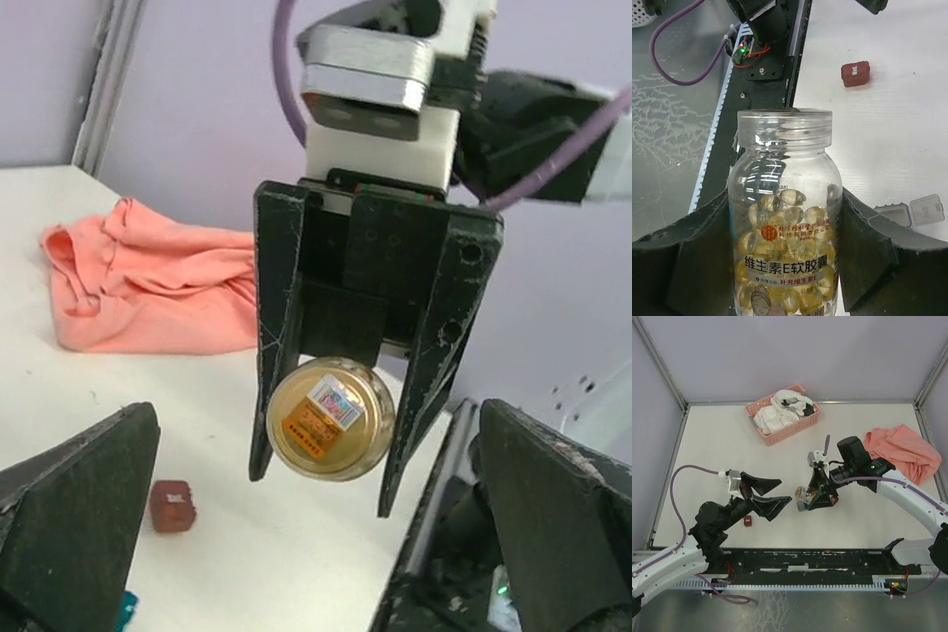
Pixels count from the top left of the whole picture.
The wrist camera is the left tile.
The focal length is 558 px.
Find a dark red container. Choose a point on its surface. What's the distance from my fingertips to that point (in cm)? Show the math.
Where the fingertips would meet: at (315, 412), depth ≈ 14.9 cm
Dark red container: at (169, 506), depth ≈ 41.4 cm
Forward = object depth − fingertip depth = 41.4 − 14.9 = 26.5 cm
Right of the fingertips ≈ -11.3 cm
Down from the fingertips ≈ 10.4 cm
Total distance = √(forward² + right² + down²) = √(26.5² + (-11.3)² + 10.4²) = 30.6 cm
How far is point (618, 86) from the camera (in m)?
0.633
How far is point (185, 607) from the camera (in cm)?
38.0
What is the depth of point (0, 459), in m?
0.406
